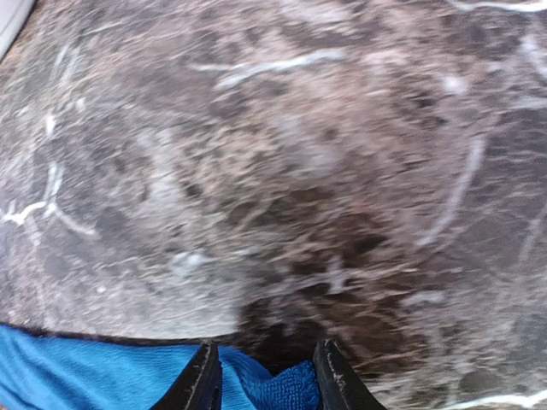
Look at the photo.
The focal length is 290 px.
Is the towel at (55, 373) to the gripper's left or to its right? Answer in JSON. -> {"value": "left"}
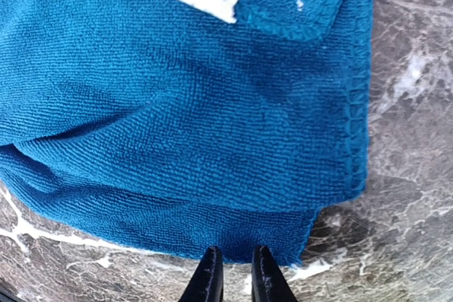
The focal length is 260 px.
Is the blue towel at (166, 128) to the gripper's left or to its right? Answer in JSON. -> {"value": "left"}
